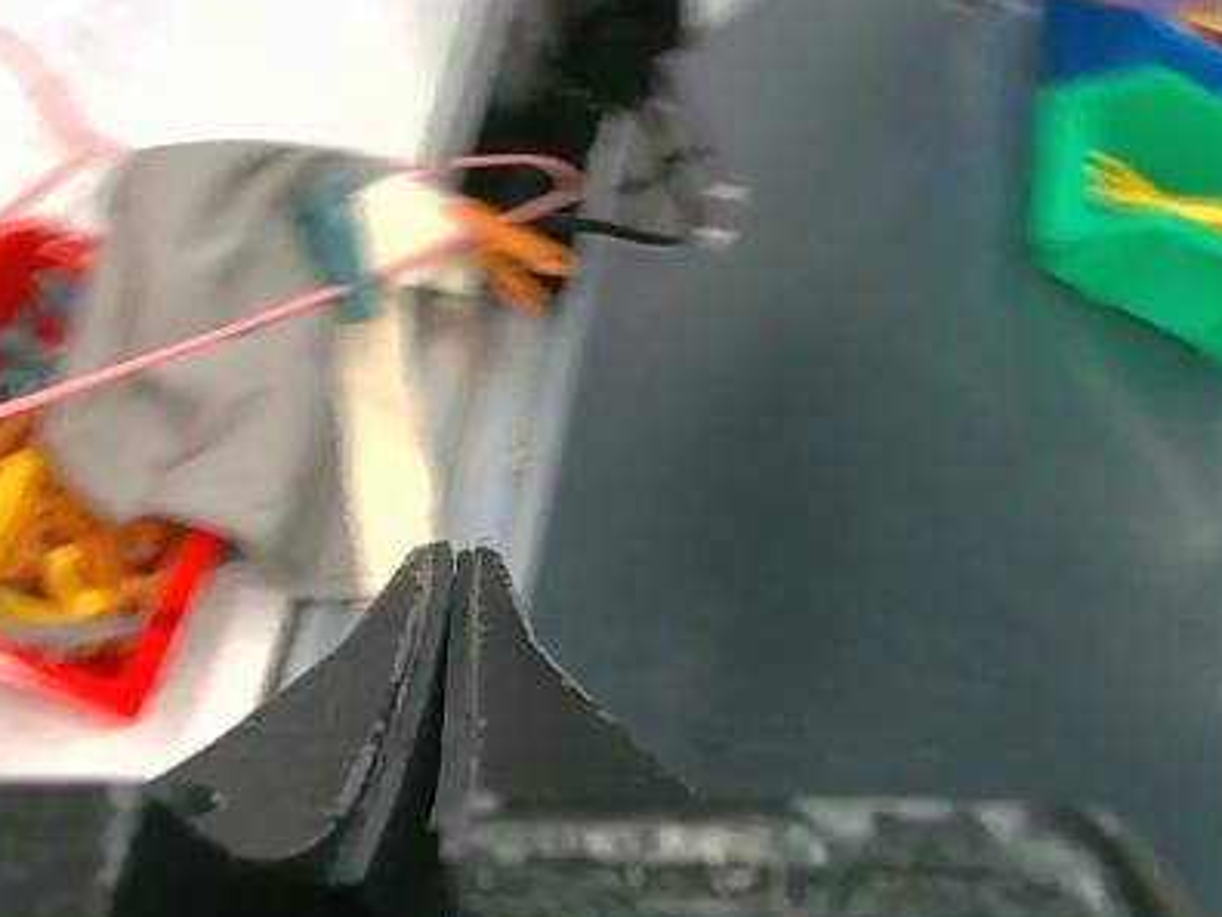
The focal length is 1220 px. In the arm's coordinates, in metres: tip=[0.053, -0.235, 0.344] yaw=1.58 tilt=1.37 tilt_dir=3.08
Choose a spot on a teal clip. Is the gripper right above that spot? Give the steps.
Teal clip: pixel (331, 230)
Spot straight below the gripper: (180, 871)
Gap right in the image ≈ 0.021 m
Gap up in the image ≈ 0.239 m
Image right, in the arm's axes = (cos(yaw), sin(yaw)) = (cos(1.58), sin(1.58)) = (-0.009, 1.000)
Image up, in the arm's axes = (-sin(yaw), cos(yaw)) = (-1.000, -0.009)
Move = gap right * image right + gap up * image up = 0.021 * (-0.009, 1.000) + 0.239 * (-1.000, -0.009) = (-0.239, 0.019) m
Target = tip + move = (0.053, -0.235) + (-0.239, 0.019) = (-0.186, -0.216) m
Distance to move = sqrt((-0.239)^2 + 0.019^2) = 0.240 m
Lined up (within 0.02 m)? 0.240 >= 0.02, so no
